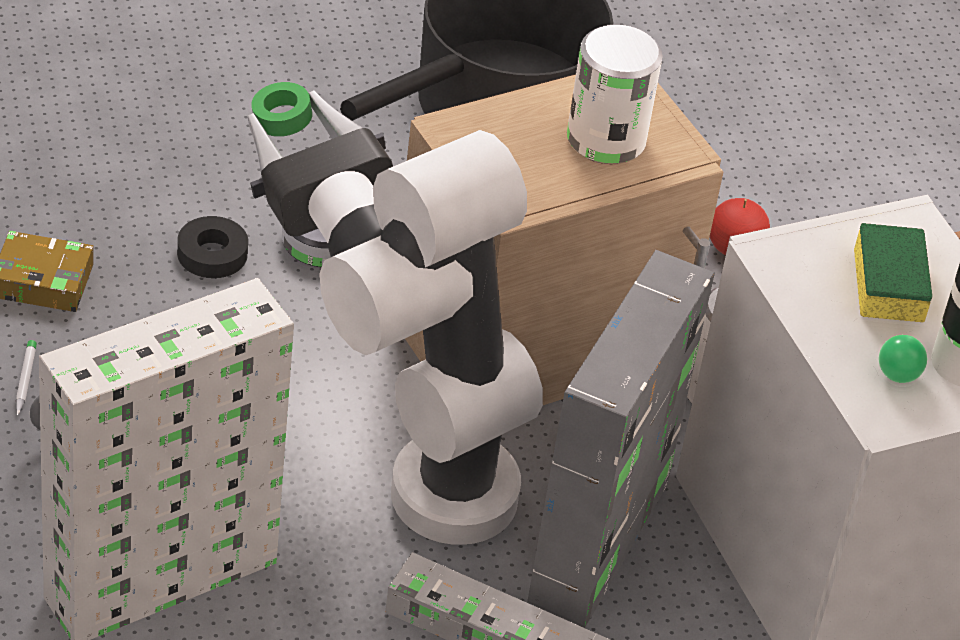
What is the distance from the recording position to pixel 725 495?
246.1cm

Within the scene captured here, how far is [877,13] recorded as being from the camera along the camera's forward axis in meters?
3.100

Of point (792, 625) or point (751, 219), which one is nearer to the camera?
point (792, 625)

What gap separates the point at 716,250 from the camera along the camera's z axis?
2.789 meters

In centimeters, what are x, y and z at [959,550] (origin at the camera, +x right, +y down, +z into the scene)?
(41.4, 19.9, 234.0)

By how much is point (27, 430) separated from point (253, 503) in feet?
0.930

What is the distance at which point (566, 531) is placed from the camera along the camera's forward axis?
7.681ft

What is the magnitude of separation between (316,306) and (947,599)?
0.690 metres

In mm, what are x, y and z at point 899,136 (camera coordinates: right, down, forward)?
(457, -200, 2948)

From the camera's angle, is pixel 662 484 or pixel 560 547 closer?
pixel 560 547

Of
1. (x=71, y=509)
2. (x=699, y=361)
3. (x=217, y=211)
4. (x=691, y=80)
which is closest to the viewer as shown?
(x=71, y=509)

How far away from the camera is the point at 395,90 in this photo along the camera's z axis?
2714 mm

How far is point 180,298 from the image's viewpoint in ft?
8.732

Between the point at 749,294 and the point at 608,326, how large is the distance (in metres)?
0.131

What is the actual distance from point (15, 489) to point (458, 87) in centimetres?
66.3

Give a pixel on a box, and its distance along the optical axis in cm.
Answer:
[44,270], 263.0 cm

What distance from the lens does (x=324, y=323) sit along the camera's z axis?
265.7 centimetres

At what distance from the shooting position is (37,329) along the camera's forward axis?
8.570ft
